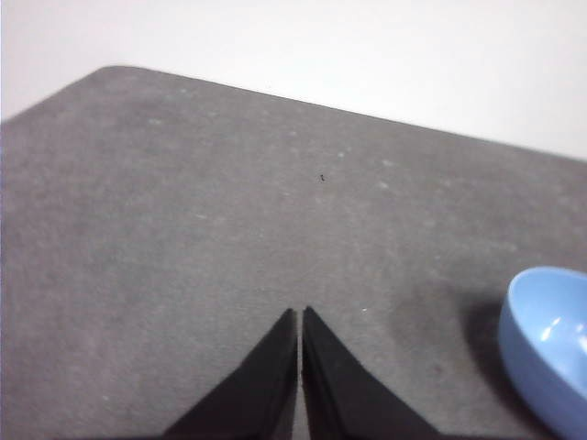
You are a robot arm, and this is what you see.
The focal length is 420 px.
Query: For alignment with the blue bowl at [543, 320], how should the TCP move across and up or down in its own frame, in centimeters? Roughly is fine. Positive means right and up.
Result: (18, -11)
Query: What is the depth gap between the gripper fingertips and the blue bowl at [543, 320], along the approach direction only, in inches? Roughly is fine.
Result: 6
